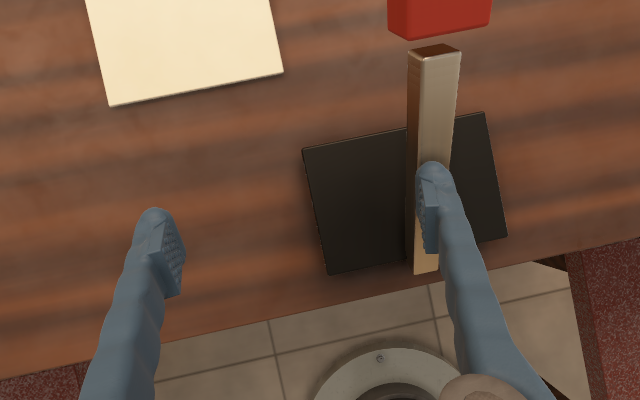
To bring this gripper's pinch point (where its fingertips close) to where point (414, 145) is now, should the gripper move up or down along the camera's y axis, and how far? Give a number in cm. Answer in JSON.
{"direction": "up", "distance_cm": 3.3}

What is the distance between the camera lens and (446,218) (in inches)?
5.07

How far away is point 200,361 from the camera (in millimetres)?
987

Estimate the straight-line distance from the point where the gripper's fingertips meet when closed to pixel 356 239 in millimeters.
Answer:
65

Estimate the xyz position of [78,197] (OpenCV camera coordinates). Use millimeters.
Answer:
(-178, -2, 242)

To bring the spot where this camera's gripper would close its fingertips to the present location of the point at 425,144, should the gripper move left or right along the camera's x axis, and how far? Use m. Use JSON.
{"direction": "right", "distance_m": 0.064}

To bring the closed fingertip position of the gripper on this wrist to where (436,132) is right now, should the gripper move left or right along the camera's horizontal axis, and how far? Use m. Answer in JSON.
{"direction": "right", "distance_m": 0.068}

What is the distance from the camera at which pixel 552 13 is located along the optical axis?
0.254 meters

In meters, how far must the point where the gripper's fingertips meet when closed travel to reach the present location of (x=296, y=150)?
0.084

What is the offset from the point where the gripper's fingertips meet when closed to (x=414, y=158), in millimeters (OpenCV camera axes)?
(61, -27, -6)

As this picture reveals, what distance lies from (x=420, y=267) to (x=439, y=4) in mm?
151

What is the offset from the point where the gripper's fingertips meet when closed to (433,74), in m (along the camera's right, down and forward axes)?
(0.061, -0.059, -0.035)

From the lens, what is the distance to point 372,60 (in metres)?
0.249

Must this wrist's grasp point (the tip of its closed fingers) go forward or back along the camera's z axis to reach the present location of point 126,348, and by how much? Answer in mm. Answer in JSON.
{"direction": "back", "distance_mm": 81}

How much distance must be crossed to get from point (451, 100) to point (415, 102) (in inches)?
0.62

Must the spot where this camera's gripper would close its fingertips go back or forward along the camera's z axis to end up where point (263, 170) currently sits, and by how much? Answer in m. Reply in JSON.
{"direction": "forward", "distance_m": 0.071}

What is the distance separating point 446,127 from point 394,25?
0.171 ft

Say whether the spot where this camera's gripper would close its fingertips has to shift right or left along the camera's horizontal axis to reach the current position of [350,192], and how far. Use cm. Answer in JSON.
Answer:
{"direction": "right", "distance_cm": 3.3}

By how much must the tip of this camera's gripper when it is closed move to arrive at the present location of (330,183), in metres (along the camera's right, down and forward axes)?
(0.019, -0.017, 0.047)

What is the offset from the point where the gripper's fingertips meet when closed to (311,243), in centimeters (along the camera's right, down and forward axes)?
(0.6, 2.8, 7.4)
